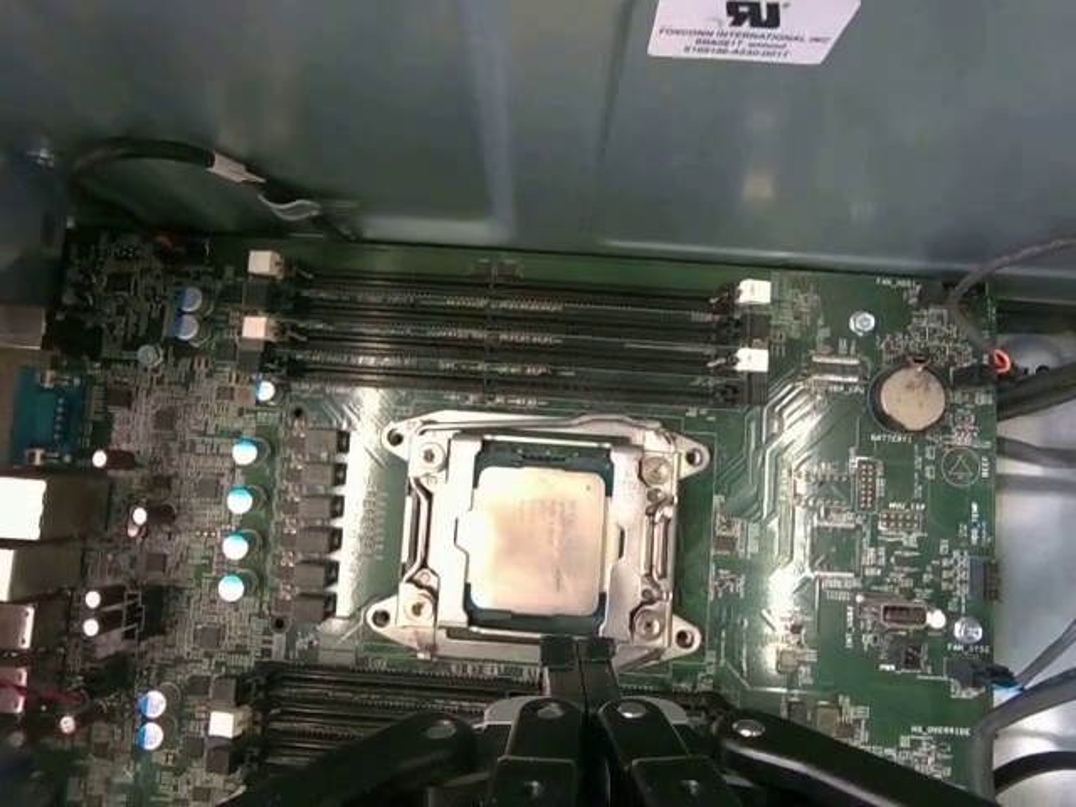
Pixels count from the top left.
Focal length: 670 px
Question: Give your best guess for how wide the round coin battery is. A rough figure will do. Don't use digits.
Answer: two centimetres

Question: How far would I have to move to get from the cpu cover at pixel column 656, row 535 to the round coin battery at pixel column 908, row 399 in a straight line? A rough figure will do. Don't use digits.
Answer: nine centimetres

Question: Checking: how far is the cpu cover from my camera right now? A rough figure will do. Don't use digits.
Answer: twenty centimetres

